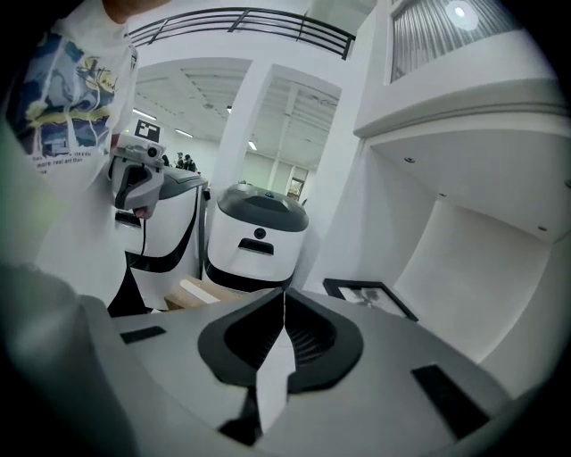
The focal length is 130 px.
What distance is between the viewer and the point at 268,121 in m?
2.761

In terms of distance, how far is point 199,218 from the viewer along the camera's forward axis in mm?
861

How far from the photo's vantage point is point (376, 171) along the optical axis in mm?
166

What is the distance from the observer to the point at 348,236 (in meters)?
0.202

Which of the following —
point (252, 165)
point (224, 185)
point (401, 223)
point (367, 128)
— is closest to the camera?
point (367, 128)

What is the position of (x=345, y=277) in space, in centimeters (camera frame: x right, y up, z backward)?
(10.8, -9.1, -22.5)

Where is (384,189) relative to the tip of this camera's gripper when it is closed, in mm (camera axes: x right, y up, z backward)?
(158, 110, -69)

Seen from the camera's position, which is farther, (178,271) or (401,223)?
(178,271)

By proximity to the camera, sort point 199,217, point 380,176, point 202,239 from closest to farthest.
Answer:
point 380,176 → point 199,217 → point 202,239

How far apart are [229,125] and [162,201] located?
3.305 ft

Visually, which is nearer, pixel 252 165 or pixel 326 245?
pixel 326 245

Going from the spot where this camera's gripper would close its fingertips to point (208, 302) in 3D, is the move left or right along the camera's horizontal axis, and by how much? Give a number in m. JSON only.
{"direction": "left", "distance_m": 0.287}

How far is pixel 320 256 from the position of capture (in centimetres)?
21.5

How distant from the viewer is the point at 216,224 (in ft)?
1.988

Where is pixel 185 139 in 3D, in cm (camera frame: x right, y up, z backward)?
(-401.4, 347.8, -405.9)

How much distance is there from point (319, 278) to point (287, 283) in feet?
1.928

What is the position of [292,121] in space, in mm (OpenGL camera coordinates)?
(132, 2328, -2540)

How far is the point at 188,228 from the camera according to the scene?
0.692 m

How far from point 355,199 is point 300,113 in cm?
291.4

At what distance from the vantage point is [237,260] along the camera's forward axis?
622mm

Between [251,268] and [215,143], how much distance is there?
5589 mm

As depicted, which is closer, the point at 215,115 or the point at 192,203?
the point at 192,203

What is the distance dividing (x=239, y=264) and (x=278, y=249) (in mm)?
208

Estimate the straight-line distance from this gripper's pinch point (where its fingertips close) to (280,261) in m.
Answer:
0.575

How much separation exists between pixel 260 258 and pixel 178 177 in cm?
59.9

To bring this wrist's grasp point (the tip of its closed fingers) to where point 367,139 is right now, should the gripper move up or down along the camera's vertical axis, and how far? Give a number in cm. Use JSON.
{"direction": "up", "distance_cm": 17.9}

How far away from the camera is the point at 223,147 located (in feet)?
3.594
